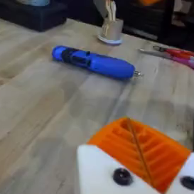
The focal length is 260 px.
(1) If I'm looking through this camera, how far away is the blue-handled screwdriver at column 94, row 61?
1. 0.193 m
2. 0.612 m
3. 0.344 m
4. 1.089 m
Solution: 2.
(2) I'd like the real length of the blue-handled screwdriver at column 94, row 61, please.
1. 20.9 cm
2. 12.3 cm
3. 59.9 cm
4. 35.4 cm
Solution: 1.
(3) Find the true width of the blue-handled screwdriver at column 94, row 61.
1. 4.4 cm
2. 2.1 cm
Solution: 1.
